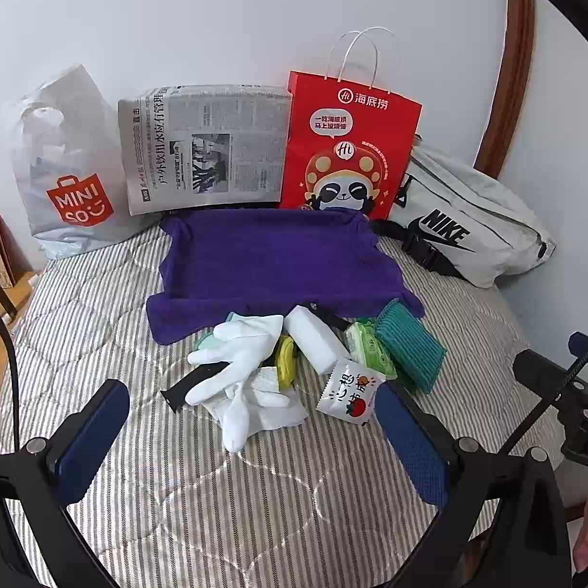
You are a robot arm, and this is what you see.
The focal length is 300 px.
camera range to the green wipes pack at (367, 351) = 31.5 cm
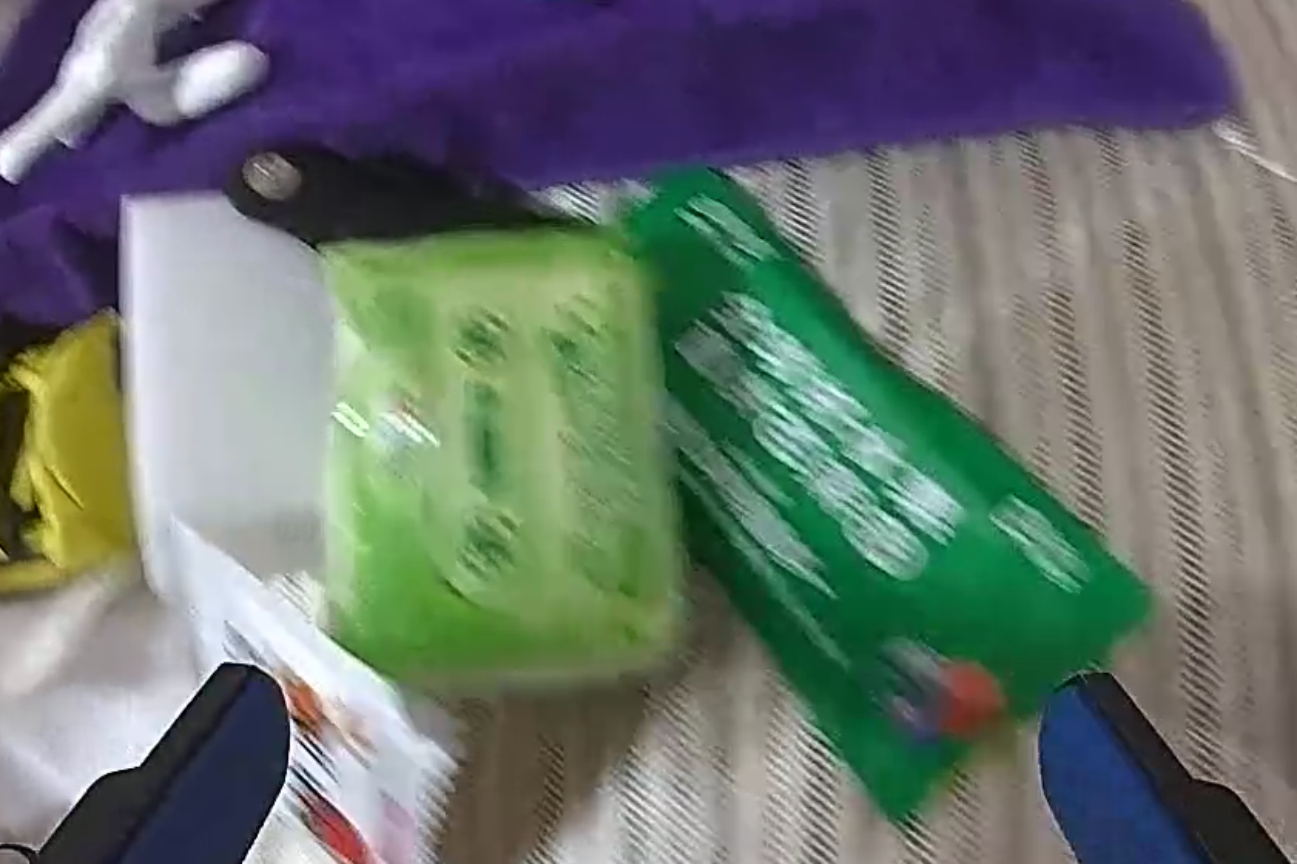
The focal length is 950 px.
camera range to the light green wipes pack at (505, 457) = 14.1 cm
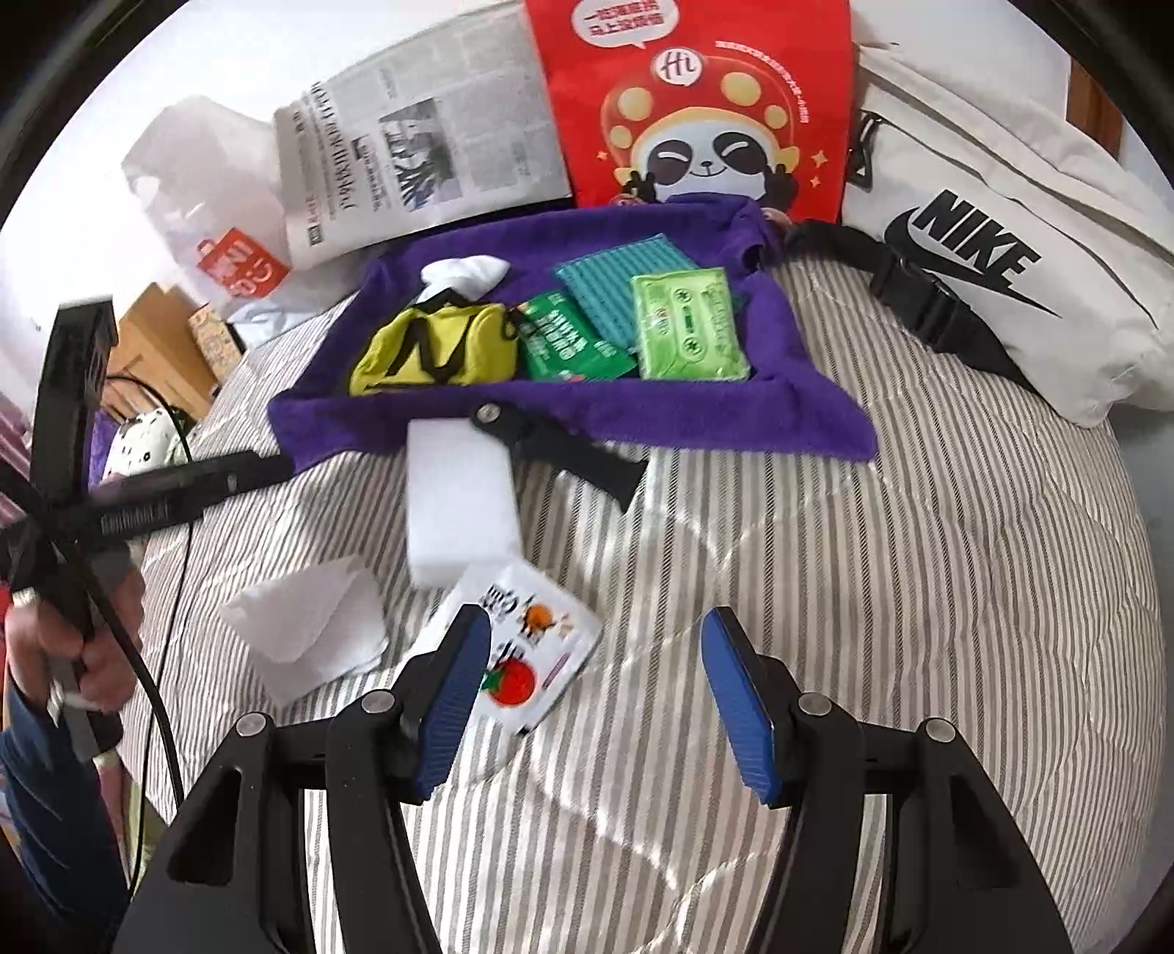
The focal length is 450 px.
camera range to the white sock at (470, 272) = 31.0 cm
